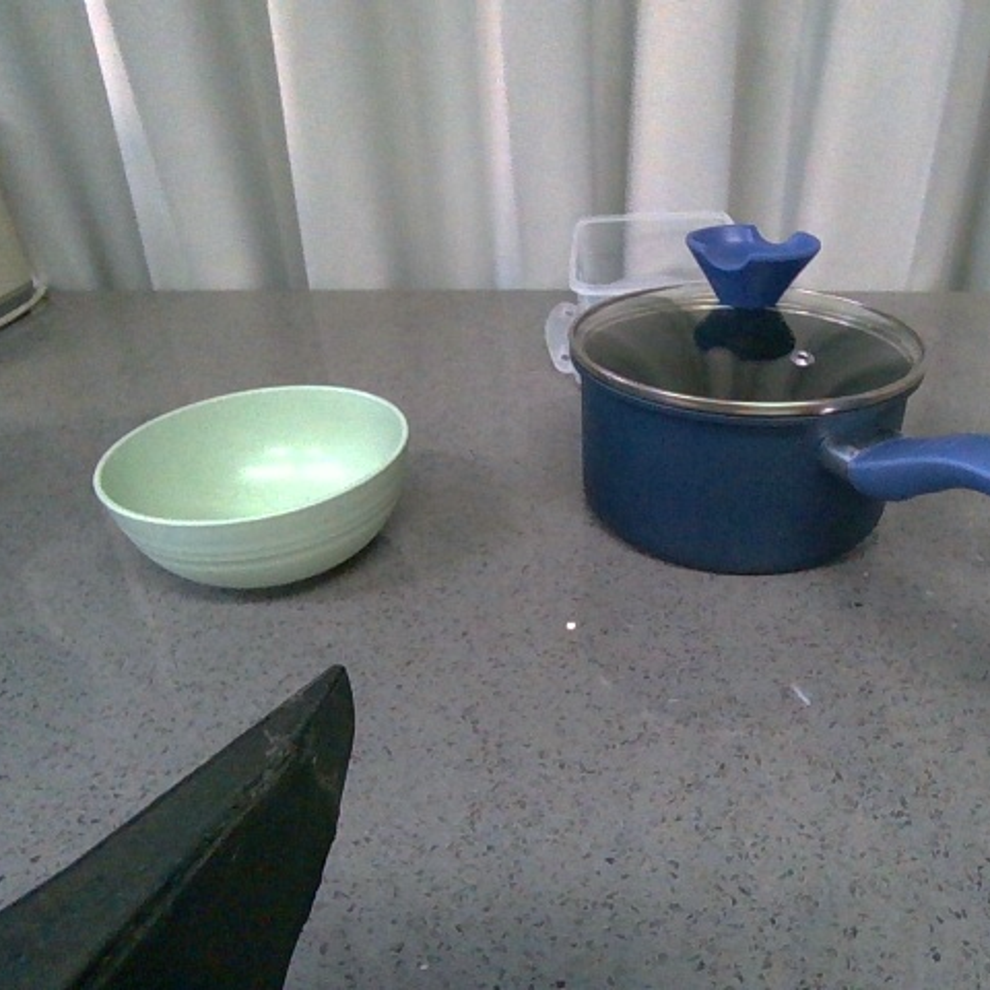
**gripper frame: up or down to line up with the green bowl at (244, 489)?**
It's down.

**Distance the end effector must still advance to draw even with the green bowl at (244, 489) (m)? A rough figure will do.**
0.30 m or so.

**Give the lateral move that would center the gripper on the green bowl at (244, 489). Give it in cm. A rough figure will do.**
20 cm left, roughly.

